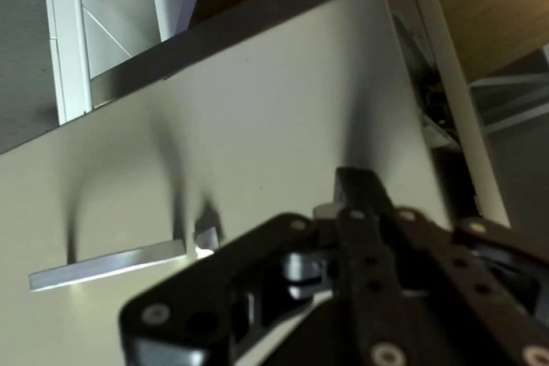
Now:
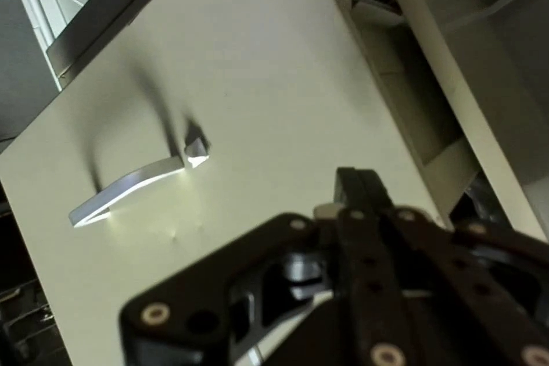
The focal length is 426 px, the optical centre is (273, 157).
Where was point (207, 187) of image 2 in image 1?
hidden
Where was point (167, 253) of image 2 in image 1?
hidden
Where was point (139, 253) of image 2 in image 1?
hidden
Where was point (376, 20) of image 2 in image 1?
[439, 148]
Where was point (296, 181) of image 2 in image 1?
hidden
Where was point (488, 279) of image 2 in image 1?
on the gripper
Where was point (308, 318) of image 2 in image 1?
on the gripper
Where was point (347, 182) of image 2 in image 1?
on the gripper
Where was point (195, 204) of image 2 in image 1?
hidden
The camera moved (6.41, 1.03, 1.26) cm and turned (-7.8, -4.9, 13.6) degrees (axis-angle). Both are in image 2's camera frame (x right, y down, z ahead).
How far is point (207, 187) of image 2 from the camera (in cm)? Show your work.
In image 1: hidden, so can't triangulate
Depth by eye ≈ 26.1 cm
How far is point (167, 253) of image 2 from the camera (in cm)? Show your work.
In image 1: hidden, so can't triangulate
Depth by eye ≈ 29.7 cm
